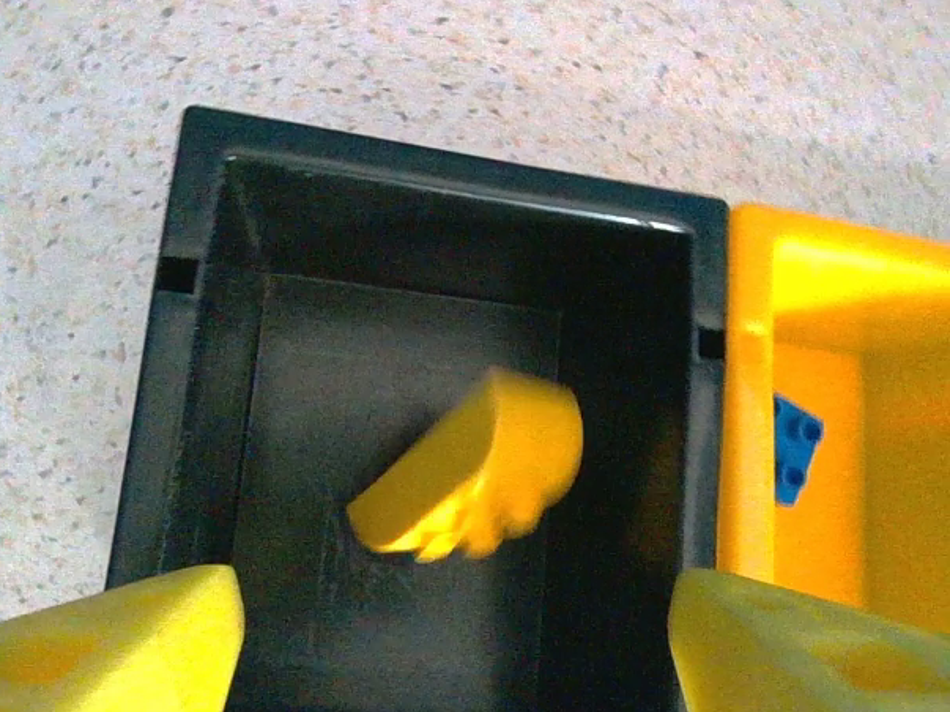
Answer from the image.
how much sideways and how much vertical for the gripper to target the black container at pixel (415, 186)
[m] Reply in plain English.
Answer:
0.009 m to the left and 0.049 m up, roughly.
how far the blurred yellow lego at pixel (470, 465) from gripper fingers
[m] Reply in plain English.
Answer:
I estimate 0.062 m.
